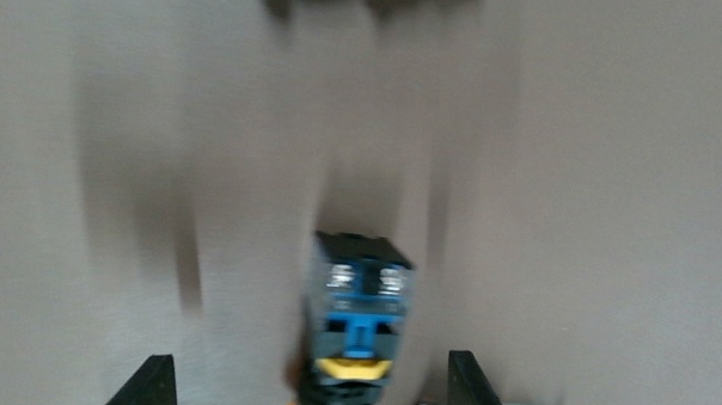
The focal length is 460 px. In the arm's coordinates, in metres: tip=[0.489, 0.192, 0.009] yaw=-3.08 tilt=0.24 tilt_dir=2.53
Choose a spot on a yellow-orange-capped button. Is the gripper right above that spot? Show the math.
Yellow-orange-capped button: pixel (352, 342)
Spot straight below the gripper: (314, 364)
Offset right in the image ≈ 0.012 m
Offset up in the image ≈ 0.015 m
Image right, in the arm's axes = (cos(yaw), sin(yaw)) = (cos(-3.08), sin(-3.08)) = (-0.998, -0.062)
Image up, in the arm's axes = (-sin(yaw), cos(yaw)) = (0.062, -0.998)
Move = offset right × image right + offset up × image up = 0.012 × (-0.998, -0.062) + 0.015 × (0.062, -0.998) = (-0.011, -0.016) m
Goal = tip + move = (0.489, 0.192) + (-0.011, -0.016) = (0.478, 0.176) m
Distance to move = √((-0.011)² + (-0.016)²) = 0.019 m
Lined up (within 0.02 m)? 0.019 < 0.02, so yes
